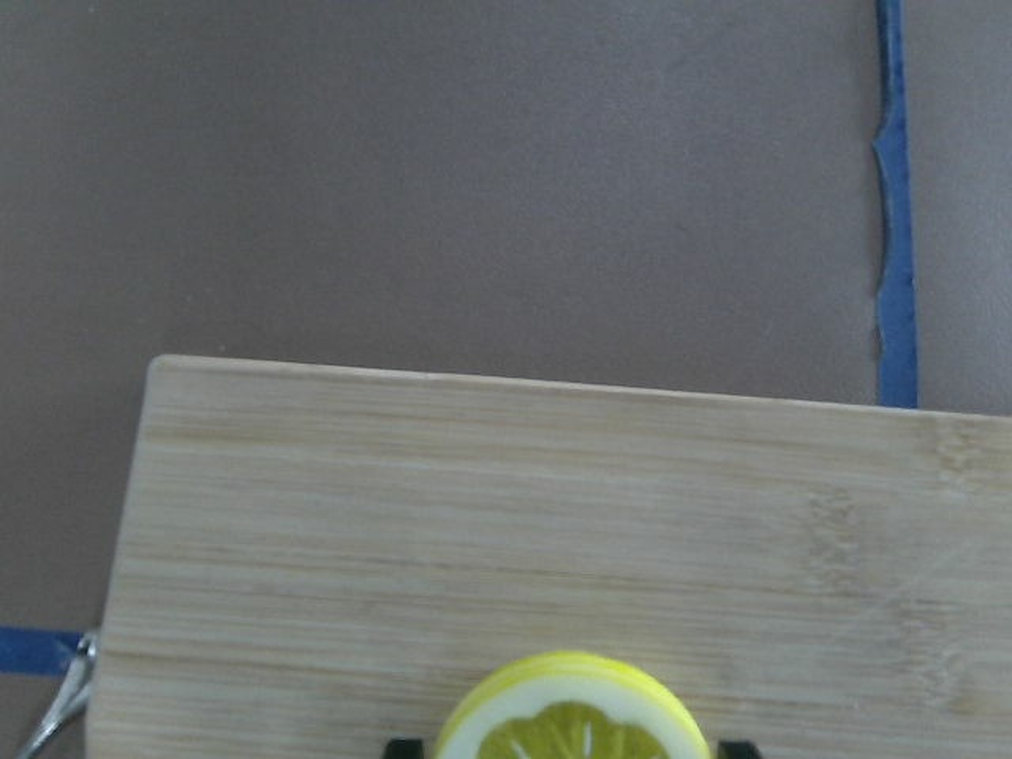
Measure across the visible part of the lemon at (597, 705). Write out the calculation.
True size ≈ 4.1 cm
Opposite edges: (459, 705), (682, 705)
Apparent size = 682 - 459 = 223 px
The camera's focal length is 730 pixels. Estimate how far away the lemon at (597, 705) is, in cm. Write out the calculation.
Distance from the camera = focal length * true size / apparent size = 730 * 4.1 / 223 = 13.4 cm
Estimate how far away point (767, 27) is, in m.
0.206
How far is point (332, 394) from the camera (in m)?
0.167
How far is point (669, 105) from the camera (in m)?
0.201
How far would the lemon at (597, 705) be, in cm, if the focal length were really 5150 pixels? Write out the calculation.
Distance from the camera = focal length * true size / apparent size = 5150 * 4.1 / 223 = 94.7 cm
